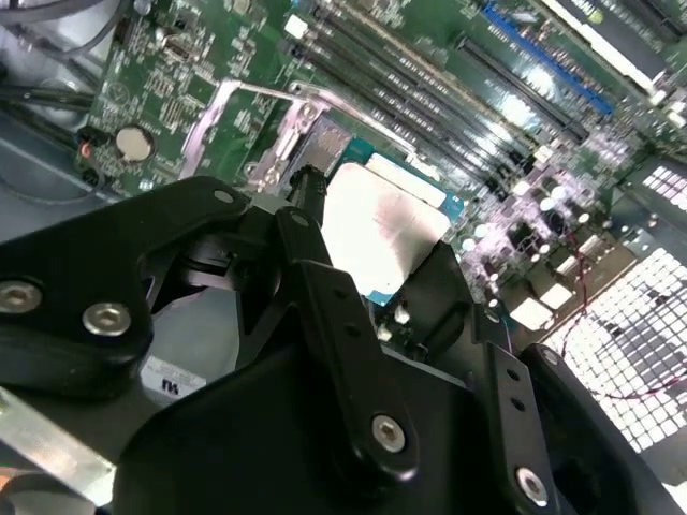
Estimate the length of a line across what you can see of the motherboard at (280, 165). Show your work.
True size ≈ 34.2 cm
Opposite edges: (77, 165), (640, 165)
Size in the image = 640 - 77 = 563 px
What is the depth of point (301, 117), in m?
0.237
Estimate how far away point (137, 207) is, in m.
0.089
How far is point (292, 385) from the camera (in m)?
0.074
